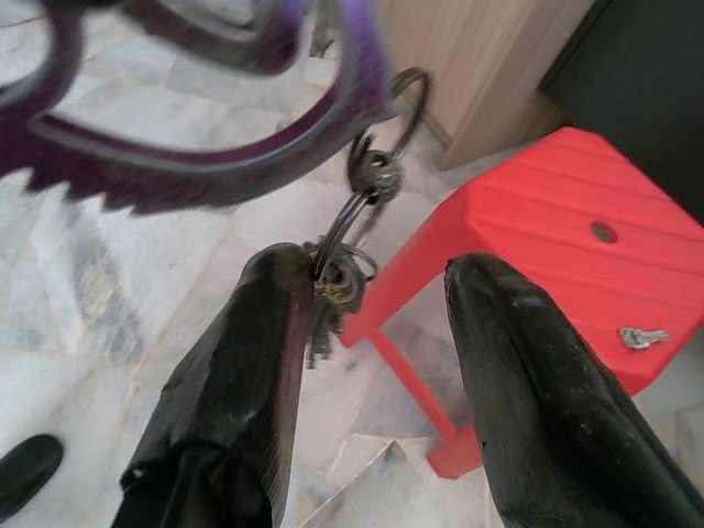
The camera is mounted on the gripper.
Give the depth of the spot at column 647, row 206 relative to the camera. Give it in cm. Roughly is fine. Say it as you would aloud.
Fifty-two centimetres.
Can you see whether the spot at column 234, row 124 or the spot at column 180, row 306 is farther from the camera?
The spot at column 234, row 124.
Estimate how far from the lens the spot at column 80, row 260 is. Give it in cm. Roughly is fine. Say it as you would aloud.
Eighty-two centimetres.
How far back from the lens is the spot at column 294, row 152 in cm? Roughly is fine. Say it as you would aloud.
Eight centimetres.
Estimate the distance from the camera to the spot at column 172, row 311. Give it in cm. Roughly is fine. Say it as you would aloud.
Seventy-nine centimetres.
